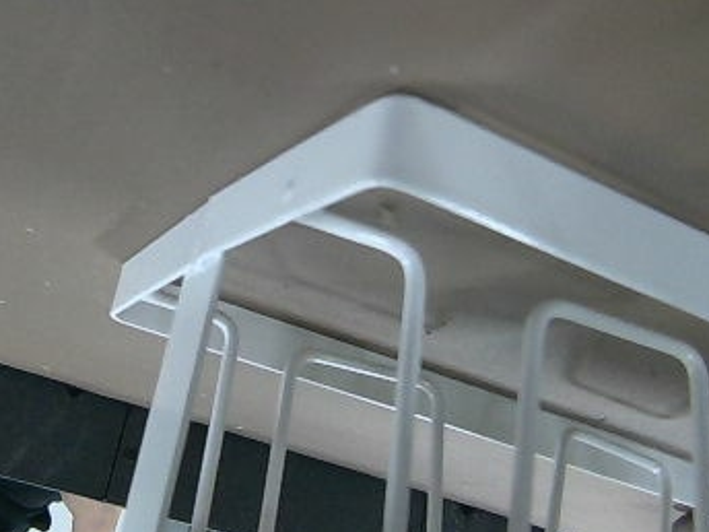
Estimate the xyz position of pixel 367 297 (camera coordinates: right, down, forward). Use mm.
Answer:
(3, 7, 226)

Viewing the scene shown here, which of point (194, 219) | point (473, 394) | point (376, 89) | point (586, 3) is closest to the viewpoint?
point (586, 3)

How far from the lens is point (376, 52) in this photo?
129mm

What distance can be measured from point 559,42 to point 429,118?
22 mm

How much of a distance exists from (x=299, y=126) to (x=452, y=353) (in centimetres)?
12.0

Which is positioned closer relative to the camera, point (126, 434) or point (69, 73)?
point (69, 73)

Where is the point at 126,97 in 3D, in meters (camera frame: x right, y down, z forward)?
(-0.037, -0.028, 0.153)

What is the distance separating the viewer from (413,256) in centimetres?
15.8

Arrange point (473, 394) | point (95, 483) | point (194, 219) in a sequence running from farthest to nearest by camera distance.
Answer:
point (95, 483) > point (473, 394) > point (194, 219)

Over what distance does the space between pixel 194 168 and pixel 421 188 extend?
5.8 cm

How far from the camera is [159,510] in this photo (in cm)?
16.0

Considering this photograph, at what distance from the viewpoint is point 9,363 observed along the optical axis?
0.41 metres

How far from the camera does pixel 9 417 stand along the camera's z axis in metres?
0.42

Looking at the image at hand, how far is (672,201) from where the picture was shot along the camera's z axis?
0.511 feet

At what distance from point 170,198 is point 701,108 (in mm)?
104

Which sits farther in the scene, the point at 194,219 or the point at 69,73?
the point at 194,219

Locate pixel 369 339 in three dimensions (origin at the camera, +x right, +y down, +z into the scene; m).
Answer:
(0.004, 0.020, 0.260)

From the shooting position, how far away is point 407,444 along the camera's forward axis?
0.15m

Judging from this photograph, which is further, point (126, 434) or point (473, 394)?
point (126, 434)

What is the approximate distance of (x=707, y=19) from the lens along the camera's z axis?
11.2cm

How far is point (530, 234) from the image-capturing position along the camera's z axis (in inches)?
5.51

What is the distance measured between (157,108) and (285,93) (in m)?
0.03

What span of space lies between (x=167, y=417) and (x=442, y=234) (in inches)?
2.36
